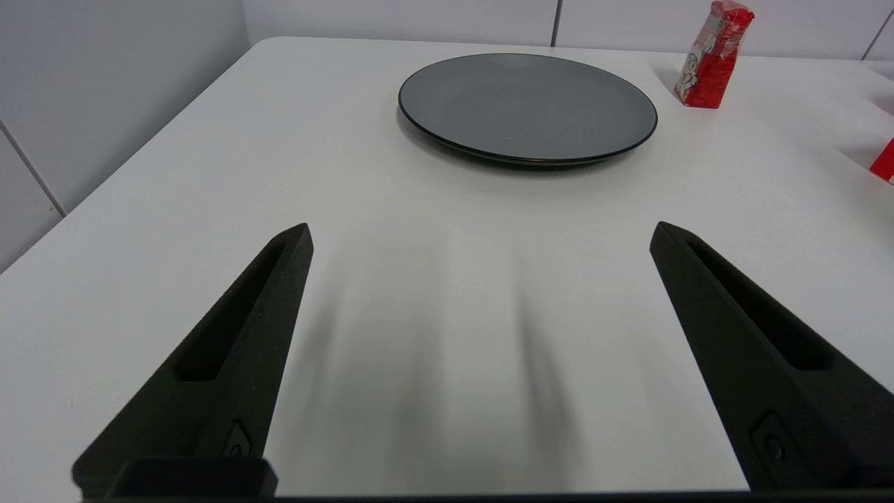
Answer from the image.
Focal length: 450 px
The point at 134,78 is 3.8 cm above the work surface.
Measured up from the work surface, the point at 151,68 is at 3.7 cm.
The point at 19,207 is 1.9 cm above the work surface.
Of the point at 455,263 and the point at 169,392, the point at 455,263 is lower.
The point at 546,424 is 0.0 cm above the work surface.
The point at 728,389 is 10.1 cm above the work surface.
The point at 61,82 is 6.3 cm above the work surface.
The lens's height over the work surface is 17.8 cm.
